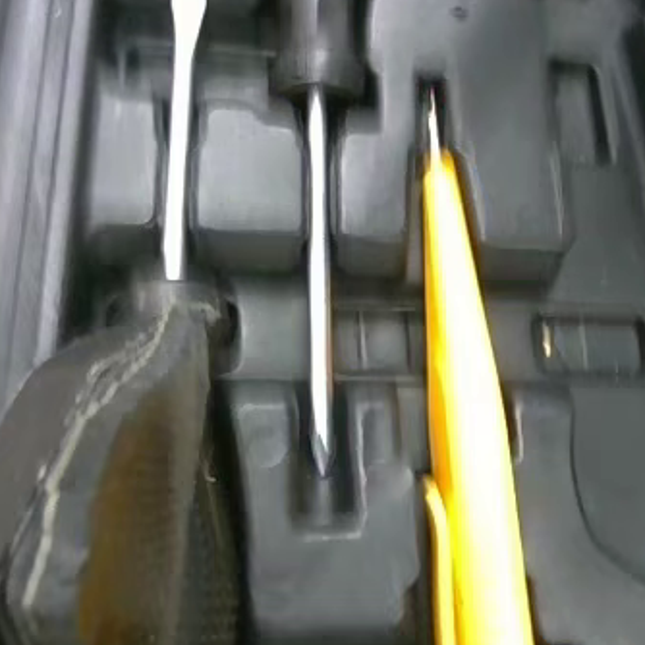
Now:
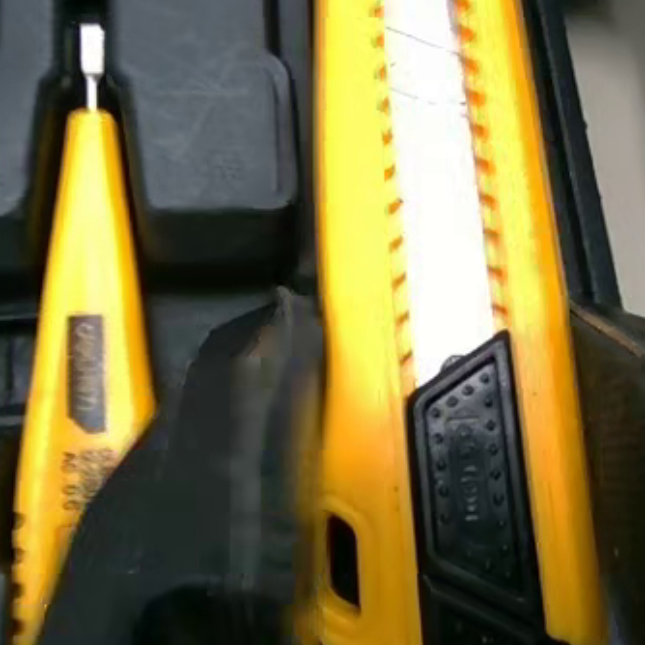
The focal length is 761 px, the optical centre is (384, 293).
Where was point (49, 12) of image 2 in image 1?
[411, 104]
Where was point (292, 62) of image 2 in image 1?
[561, 146]
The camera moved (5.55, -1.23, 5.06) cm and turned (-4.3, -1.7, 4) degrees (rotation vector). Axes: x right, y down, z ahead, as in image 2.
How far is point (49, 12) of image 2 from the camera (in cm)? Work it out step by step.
Same point in image 1: (411, 104)
Lens distortion: small
With the camera's turn undone = (411, 104) rotated by (4.3, 1.7, -4) degrees = (419, 40)
Parallax in x = 419 - 49 = 370 px
Pixels from centre = 419 - 384 = 35 px
Depth = (focal length · move right - pixels from centre · move ahead) / parallax = (761 · 5.55 - 35 · 5.06) / 370 = (4223.55 - 177.1) / 370 = 4046.45 / 370 = 10.9 cm
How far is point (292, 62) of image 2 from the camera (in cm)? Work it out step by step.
Same point in image 1: (561, 146)
Lens distortion: small
With the camera's turn undone = (561, 146) rotated by (4.3, 1.7, -4) degrees = (575, 71)
Parallax in x = 575 - 292 = 283 px
Pixels from centre = 575 - 384 = 191 px
Depth = (focal length · move right - pixels from centre · move ahead) / parallax = (761 · 5.55 - 191 · 5.06) / 283 = (4223.55 - 966.46) / 283 = 3257.09 / 283 = 11.5 cm
